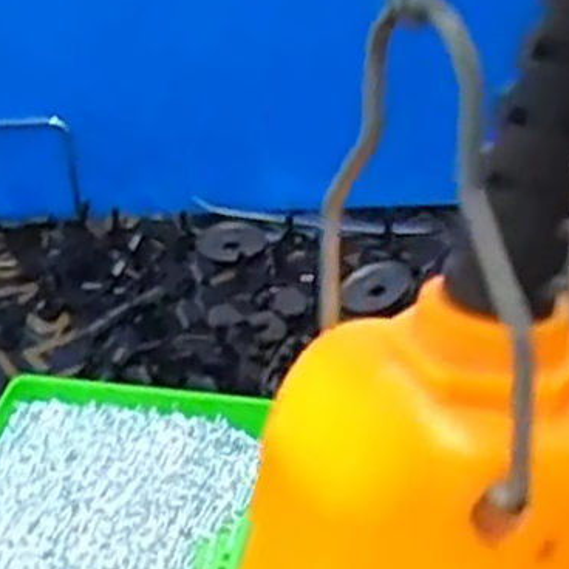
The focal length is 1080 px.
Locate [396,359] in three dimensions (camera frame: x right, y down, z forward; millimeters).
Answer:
(11, 7, 109)

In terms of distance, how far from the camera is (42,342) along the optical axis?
60.1cm

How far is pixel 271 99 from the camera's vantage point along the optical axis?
0.58 meters

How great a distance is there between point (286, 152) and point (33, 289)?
0.17 m

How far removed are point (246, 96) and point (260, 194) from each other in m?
0.09

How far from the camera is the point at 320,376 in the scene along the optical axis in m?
0.12

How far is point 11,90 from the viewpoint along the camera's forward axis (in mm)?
630

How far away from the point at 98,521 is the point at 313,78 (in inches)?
9.75

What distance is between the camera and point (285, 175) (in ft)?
2.12

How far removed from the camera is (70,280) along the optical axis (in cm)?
64.1

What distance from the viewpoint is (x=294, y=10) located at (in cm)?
50.3

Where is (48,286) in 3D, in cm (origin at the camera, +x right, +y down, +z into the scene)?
(-13.9, 0.1, 63.7)

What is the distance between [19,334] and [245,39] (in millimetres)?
210

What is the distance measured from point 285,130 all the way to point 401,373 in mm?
507

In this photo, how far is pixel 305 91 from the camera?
569 mm

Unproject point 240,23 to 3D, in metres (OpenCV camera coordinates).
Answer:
(-0.022, -0.128, 0.529)

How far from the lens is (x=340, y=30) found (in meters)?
0.51

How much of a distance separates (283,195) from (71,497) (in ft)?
0.88
